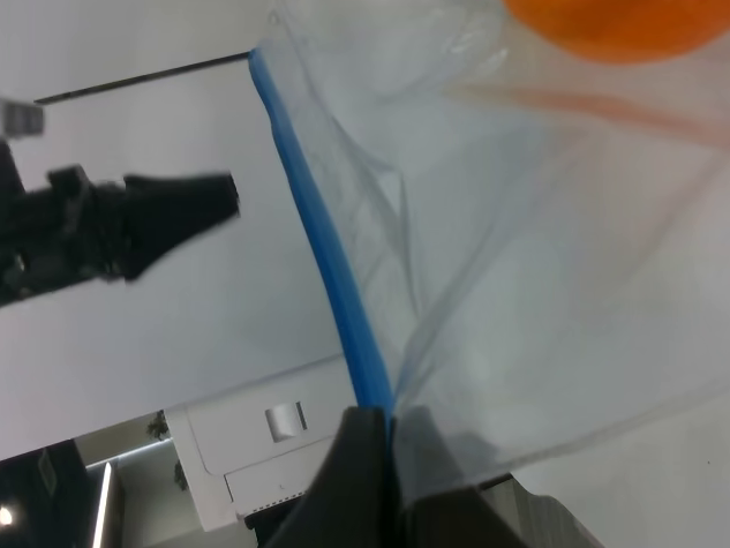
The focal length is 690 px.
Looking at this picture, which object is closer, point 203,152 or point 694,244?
point 694,244

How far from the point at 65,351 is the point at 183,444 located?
47.4cm

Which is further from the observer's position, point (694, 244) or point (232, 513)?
point (232, 513)

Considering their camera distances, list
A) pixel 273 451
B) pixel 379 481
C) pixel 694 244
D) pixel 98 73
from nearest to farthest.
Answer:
pixel 379 481 < pixel 694 244 < pixel 98 73 < pixel 273 451

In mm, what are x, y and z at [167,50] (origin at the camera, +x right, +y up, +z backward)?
(-199, 226, -709)

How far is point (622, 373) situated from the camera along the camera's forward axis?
0.977 ft

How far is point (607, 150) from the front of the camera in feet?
0.972

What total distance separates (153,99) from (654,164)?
0.567 meters

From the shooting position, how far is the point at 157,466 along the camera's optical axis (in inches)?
170.93

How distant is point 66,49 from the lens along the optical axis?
2.269 feet

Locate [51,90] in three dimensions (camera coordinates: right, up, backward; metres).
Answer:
(-0.312, 0.182, -0.698)

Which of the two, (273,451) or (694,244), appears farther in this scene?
(273,451)

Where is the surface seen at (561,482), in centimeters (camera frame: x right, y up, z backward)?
(12.1, -12.8, -43.1)

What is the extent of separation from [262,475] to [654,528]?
987 mm

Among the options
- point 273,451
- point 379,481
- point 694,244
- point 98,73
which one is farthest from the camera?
point 273,451

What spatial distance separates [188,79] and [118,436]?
4.248 meters

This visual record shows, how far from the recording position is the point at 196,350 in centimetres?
79.7

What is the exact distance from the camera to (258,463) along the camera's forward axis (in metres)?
1.232

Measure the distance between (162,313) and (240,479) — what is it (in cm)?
55.9

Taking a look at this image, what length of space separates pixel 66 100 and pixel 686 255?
62.3cm

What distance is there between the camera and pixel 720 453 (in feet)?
0.906

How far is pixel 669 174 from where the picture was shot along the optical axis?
270mm

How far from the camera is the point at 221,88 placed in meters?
0.727
